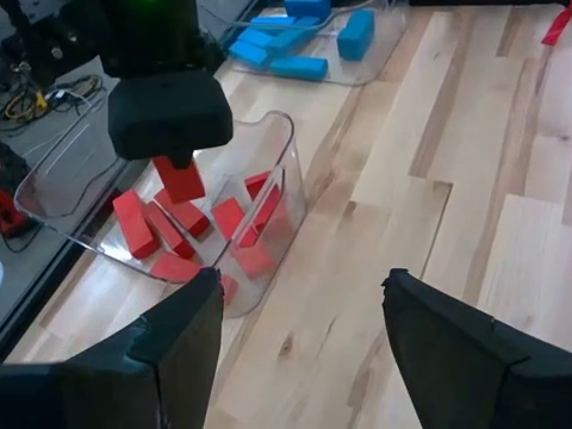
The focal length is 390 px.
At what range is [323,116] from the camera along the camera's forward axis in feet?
1.518

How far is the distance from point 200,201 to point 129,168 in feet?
0.394

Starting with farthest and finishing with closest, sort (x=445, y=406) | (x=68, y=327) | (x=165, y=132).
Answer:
1. (x=68, y=327)
2. (x=165, y=132)
3. (x=445, y=406)

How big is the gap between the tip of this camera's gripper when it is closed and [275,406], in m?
0.233

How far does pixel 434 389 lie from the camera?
80 mm

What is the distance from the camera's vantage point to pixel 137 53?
8.42 inches

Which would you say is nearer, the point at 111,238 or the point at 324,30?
the point at 111,238

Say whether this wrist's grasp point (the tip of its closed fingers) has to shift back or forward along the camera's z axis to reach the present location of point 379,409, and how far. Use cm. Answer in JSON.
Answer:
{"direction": "forward", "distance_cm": 17.3}

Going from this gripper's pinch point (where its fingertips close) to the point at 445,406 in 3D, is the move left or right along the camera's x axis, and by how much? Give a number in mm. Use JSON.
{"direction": "right", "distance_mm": 26}

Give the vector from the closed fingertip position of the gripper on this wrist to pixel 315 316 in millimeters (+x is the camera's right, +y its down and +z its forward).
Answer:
(20, 68, 223)

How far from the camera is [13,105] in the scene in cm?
248.9

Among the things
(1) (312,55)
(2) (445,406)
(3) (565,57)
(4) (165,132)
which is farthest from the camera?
(1) (312,55)

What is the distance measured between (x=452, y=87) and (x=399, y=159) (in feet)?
0.370

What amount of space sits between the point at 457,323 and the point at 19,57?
0.783 ft

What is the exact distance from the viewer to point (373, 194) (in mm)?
385

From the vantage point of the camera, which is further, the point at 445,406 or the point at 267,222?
the point at 267,222

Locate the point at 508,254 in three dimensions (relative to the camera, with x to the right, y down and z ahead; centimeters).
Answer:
(18.1, 3.3, 32.1)

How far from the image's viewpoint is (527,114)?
0.390 metres

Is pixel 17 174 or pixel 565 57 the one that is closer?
pixel 565 57

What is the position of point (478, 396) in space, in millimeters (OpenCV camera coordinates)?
(33, 31, 66)

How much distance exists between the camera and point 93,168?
0.446m

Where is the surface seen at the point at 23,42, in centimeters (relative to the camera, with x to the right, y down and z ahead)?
(-13.8, -9.0, 19.5)

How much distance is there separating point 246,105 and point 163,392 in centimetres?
48.4

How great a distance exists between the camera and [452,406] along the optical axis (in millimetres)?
74

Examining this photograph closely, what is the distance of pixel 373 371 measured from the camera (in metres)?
0.298

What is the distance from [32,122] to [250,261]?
101.54 inches

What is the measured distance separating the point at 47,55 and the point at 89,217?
0.933ft
